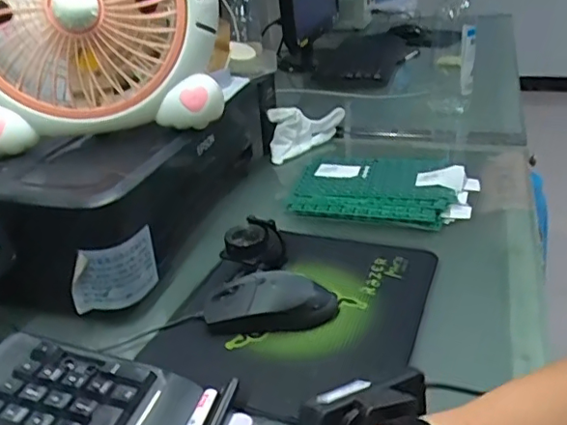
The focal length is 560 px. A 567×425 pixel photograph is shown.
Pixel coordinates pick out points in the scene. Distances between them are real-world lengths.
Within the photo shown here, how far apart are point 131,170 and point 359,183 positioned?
0.969 ft

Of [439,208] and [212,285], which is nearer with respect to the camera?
[212,285]

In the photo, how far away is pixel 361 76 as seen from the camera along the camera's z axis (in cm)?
120.5

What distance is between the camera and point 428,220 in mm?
621

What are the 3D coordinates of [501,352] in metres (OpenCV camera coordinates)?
(0.176, 0.112, 0.453)

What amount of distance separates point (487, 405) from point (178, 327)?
272 mm

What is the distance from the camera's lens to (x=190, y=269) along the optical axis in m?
0.605

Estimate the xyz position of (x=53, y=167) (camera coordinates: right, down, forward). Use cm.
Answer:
(-21.7, -4.2, 53.0)

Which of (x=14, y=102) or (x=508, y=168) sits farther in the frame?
(x=508, y=168)

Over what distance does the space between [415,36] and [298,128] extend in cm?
107.4

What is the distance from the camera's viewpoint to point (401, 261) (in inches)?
22.33

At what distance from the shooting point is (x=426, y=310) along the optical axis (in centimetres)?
50.4

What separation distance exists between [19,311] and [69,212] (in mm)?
129

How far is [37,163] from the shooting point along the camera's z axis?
0.538 meters

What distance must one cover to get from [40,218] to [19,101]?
0.405 feet

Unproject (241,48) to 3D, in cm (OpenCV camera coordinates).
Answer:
(-6.1, -24.2, 83.3)

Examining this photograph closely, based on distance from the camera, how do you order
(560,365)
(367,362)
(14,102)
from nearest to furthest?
(560,365)
(367,362)
(14,102)

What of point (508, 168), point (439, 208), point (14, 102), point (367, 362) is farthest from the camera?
point (508, 168)

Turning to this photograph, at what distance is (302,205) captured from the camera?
2.185 ft

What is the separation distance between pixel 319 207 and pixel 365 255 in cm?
10.3

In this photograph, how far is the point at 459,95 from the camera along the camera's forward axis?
3.323 ft

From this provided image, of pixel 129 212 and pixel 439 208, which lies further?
pixel 439 208

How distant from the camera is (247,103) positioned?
0.789 m
